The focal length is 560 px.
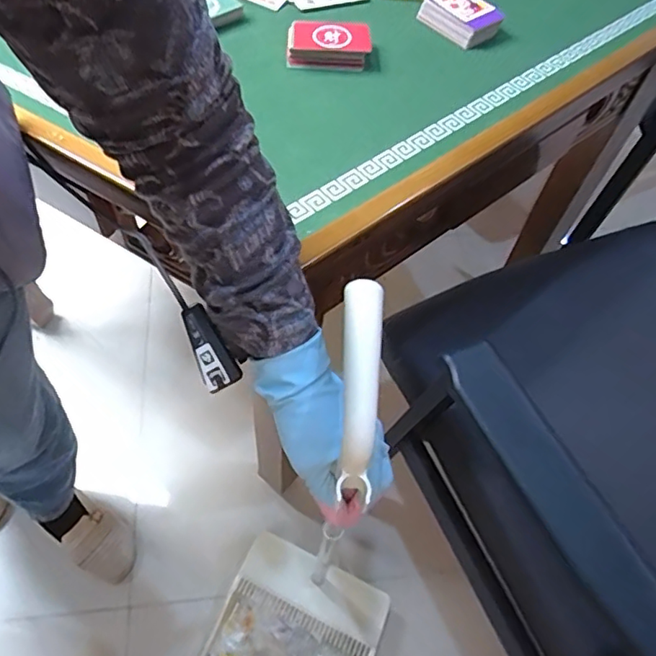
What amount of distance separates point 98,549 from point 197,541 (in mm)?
181

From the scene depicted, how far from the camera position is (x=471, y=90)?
0.640m

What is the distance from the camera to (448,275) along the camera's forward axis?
1.492 meters

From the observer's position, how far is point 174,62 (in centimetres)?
30.8

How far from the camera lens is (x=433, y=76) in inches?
25.47

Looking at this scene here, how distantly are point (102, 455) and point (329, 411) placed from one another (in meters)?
0.917

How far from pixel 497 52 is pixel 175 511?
3.226 feet

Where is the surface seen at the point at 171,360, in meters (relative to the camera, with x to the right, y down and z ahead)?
(-0.367, 0.075, 1.308)

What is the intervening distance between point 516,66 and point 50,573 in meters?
1.135

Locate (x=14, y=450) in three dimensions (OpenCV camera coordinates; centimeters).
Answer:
(-38.3, 14.9, 67.6)

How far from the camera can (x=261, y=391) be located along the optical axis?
1.447 feet

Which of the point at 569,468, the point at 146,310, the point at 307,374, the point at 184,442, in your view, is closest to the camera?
the point at 307,374

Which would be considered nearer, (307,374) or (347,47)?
(307,374)

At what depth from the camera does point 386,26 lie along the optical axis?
69.2 cm

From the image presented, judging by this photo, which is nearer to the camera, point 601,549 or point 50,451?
point 601,549

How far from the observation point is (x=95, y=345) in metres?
1.309

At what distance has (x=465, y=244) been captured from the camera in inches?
60.67

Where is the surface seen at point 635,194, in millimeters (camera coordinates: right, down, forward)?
(990, -430, 1827)

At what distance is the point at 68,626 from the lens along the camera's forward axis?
0.999 meters

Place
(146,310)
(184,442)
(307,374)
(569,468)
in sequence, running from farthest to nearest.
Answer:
(146,310)
(184,442)
(569,468)
(307,374)

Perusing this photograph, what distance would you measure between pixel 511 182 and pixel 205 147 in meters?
0.514

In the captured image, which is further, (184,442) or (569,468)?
(184,442)

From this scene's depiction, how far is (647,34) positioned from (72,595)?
1.266 meters
